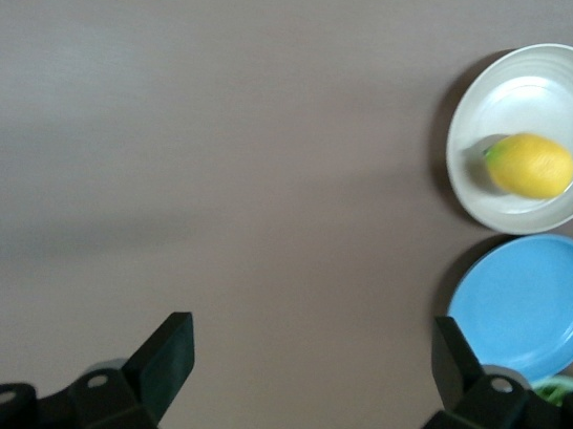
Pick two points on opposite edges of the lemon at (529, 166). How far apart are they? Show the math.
Actual size: about 6.5 cm
Edge pixels: (529, 133), (529, 198)
Size in the image = 198 - 133 = 65 px
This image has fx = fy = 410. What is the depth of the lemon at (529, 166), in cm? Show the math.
Depth = focal length * actual size / size in the image = 410 * 6.5 / 65 = 41.0 cm
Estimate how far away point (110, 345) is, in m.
0.427
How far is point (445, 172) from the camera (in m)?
0.438
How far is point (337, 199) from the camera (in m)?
0.428
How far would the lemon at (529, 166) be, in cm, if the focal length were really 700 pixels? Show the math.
Depth = focal length * actual size / size in the image = 700 * 6.5 / 65 = 70.0 cm
